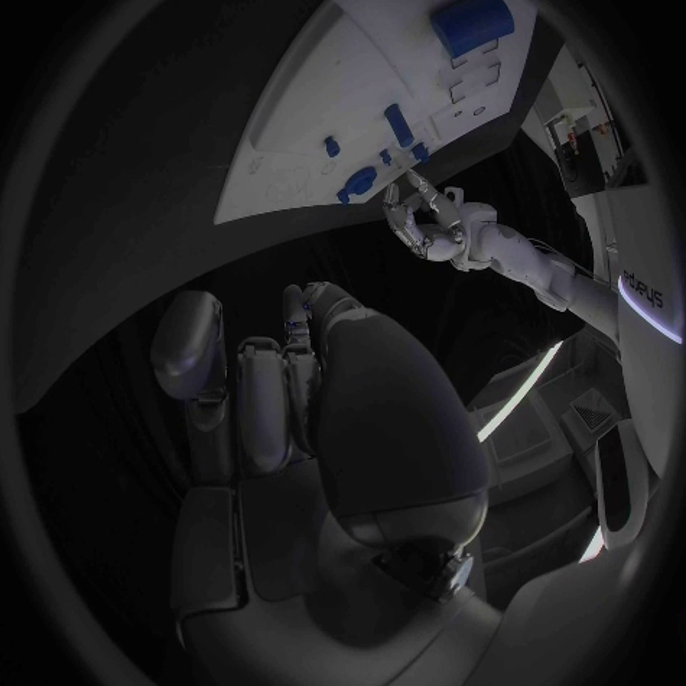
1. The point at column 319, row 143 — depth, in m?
0.155 m
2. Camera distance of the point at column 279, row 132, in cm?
11.4 cm
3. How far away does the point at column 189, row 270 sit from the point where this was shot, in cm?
24.8 cm
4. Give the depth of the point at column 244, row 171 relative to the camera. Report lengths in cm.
14.8 cm
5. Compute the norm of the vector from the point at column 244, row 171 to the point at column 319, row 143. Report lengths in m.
0.078 m
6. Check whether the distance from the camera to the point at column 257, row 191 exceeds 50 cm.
No
